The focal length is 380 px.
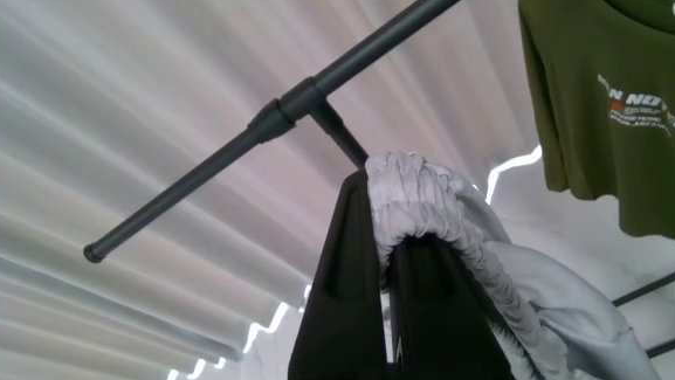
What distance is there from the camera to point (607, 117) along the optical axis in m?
0.541

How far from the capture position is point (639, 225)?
67.8 centimetres

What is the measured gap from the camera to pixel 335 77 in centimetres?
34.6

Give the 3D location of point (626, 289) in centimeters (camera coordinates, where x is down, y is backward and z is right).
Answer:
(28.9, -106.6, 83.7)

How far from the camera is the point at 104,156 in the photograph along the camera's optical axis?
107.4cm

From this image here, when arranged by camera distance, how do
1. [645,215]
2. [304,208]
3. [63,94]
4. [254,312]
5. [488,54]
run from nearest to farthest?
[645,215], [63,94], [488,54], [304,208], [254,312]

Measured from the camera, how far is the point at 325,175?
1328 mm

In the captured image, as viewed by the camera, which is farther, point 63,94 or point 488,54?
point 488,54

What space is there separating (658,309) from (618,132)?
76.5 centimetres

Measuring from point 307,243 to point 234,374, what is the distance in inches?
29.57

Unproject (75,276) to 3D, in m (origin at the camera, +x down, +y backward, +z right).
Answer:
(0.300, -1.292, -0.904)

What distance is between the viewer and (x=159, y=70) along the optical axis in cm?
96.9

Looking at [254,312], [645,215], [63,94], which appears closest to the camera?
[645,215]

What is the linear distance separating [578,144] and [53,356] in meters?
2.011

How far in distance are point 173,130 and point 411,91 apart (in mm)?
728

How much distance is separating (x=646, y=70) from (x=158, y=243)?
136.6 centimetres

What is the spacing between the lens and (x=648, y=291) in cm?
103.2

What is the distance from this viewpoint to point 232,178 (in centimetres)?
124.5

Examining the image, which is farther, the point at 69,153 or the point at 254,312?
the point at 254,312

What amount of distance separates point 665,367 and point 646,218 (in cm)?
55.5

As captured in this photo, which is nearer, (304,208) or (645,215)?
(645,215)

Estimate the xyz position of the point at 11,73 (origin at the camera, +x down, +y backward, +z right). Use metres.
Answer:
(-0.275, -0.882, -0.767)

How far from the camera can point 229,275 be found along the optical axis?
150.6cm
